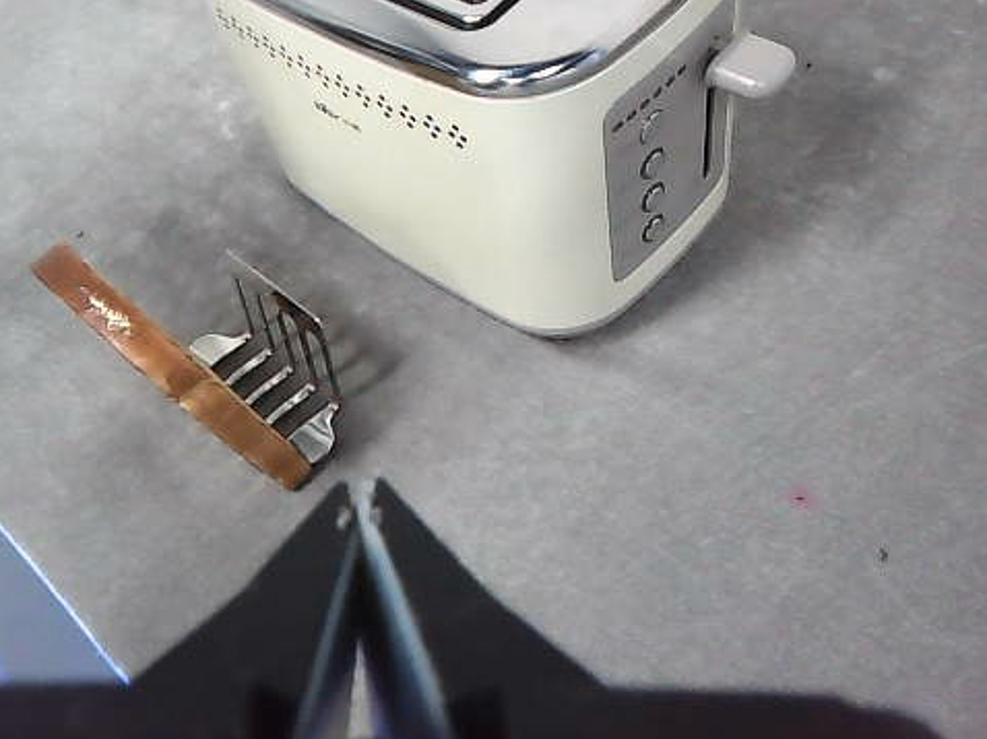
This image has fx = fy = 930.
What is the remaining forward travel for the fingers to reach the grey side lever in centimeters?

about 27.6 cm

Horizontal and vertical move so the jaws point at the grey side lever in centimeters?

15.2 cm right and 3.5 cm up

